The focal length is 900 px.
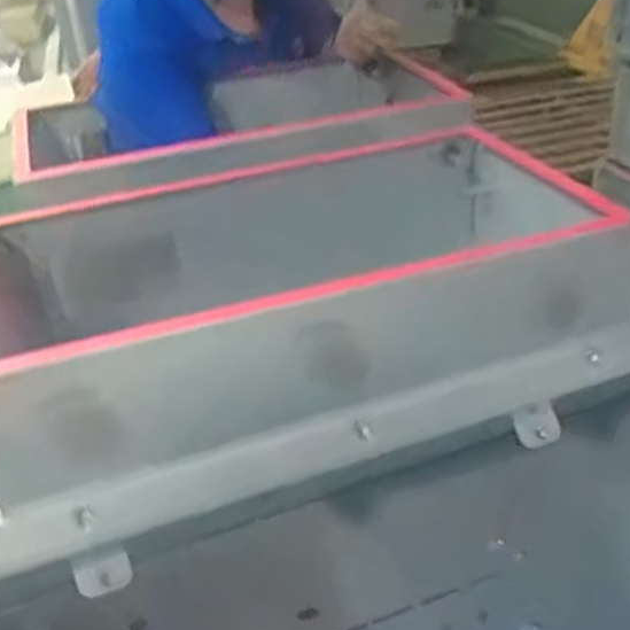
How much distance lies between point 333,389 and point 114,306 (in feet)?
1.097

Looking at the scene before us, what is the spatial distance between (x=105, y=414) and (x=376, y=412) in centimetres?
37.2

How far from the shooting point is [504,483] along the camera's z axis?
2.055ft

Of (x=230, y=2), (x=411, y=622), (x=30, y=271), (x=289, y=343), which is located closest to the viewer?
(x=411, y=622)

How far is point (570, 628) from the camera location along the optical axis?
2.020ft

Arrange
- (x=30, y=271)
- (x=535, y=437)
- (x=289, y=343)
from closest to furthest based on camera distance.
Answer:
(x=535, y=437), (x=289, y=343), (x=30, y=271)

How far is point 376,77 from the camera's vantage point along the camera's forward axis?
1.255 metres

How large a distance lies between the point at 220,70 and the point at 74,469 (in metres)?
0.735

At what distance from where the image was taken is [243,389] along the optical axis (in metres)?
0.674

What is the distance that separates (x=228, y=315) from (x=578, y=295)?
0.277m

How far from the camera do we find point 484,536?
61.8cm

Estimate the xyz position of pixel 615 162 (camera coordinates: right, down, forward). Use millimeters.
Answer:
(879, -446, 2614)

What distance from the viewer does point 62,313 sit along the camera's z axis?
91.2cm

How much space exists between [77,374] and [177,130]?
680mm

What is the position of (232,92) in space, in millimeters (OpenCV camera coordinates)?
(-115, -311, 1268)

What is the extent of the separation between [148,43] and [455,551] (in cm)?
83.5

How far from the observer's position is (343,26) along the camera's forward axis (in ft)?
4.091

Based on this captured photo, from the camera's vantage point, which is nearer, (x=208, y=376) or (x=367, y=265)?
(x=208, y=376)

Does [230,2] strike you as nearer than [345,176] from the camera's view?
No

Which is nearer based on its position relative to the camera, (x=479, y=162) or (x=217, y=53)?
(x=479, y=162)

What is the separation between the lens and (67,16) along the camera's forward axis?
265.8cm

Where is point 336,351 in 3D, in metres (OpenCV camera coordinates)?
(0.016, 0.027, 0.666)

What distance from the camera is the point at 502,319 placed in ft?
2.252
